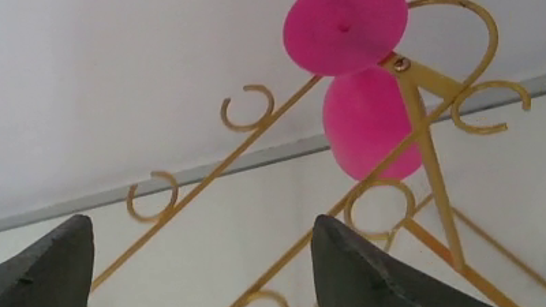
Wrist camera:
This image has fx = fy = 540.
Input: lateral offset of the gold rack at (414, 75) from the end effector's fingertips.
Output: 0.114 m right.
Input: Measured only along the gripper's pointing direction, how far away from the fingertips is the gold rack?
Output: 0.136 m.
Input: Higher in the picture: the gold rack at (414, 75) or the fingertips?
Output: The gold rack at (414, 75).
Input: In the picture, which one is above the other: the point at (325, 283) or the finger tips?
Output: The finger tips.
